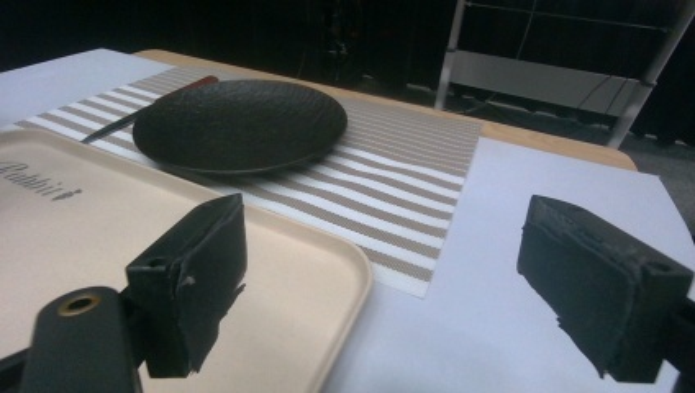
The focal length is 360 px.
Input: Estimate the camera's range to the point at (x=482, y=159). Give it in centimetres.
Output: Depth: 36.6 cm.
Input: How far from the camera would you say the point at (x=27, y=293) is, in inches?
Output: It's about 8.2 in away.
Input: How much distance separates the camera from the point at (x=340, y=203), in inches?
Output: 11.6 in or so.
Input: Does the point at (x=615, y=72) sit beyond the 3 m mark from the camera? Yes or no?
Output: No
